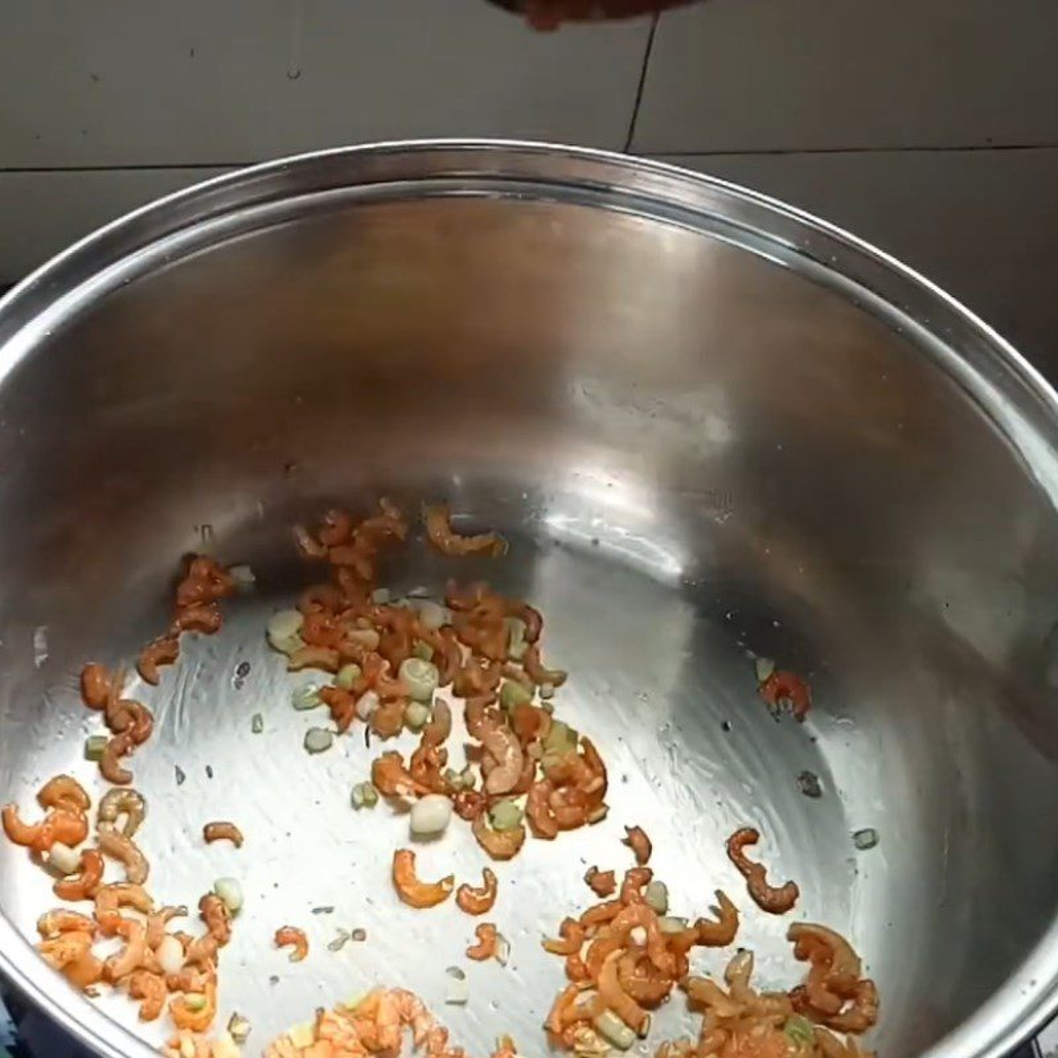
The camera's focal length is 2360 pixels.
Taking its longest dimension, the curled shrimp at (759,876) measures about 0.02 meters.
Relative to the camera, the curled shrimp at (759,876) sits at a depth of 0.58 meters.
